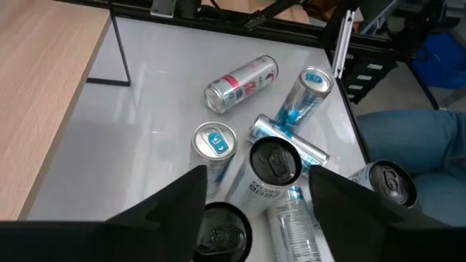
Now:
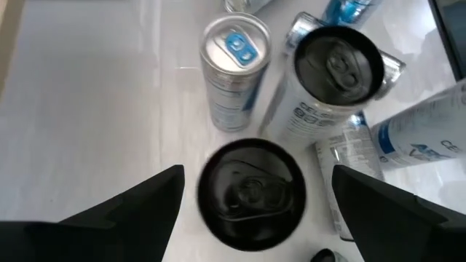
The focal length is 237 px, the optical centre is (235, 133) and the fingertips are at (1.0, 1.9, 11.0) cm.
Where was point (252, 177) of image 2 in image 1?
[219, 226]
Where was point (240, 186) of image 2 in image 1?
[212, 232]
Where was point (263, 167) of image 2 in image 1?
[226, 220]
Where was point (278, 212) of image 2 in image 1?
[234, 248]
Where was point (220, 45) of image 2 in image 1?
[204, 139]
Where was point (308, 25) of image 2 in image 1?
[265, 123]
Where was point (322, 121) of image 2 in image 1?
[266, 194]
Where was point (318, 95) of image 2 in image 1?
[263, 178]
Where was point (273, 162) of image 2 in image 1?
[233, 218]
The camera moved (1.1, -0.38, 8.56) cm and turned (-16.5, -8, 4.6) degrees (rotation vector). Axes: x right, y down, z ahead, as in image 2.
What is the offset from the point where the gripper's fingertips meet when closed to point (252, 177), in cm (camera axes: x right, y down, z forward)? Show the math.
Same point in image 1: (219, 226)
Lens distortion: small, but there's too little parallax to triangulate reliably
Depth: about 11.9 cm
Right of the camera = (x - centre x) * depth / focal length = (252 - 235) * 11.9 / 237 = 0.9 cm
Down from the camera = (y - centre y) * depth / focal length = (177 - 133) * 11.9 / 237 = 2.2 cm
From the fingertips = (right, down, depth) - fingertips = (0.9, 2.2, 11.9) - (1.0, 1.9, 11.0) = (-0.1, 0.3, 0.9) cm
Between the fingers? maybe
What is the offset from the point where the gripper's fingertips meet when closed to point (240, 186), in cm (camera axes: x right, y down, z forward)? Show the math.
Same point in image 1: (212, 232)
Lens distortion: small
Corrected for the turn = (212, 232) rotated by (16.5, 8, -4.6) degrees = (251, 159)
Parallax in y = 159 - 186 = -27 px
Pixels from centre = 159 - 133 = 26 px
Depth = (focal length * move down - pixels from centre * move ahead) / parallax = (237 * (-0.38) - 26 * 8.56) / (-27) = (-90.06 - 222.56) / (-27) = -312.62 / (-27) = 11.6 cm
Right of the camera = (x - centre x) * depth / focal length = (240 - 235) * 11.6 / 237 = 0.2 cm
Down from the camera = (y - centre y) * depth / focal length = (186 - 133) * 11.6 / 237 = 2.6 cm
From the fingertips = (right, down, depth) - fingertips = (0.2, 2.6, 11.6) - (1.0, 1.9, 11.0) = (-0.8, 0.7, 0.6) cm
Between the fingers? yes
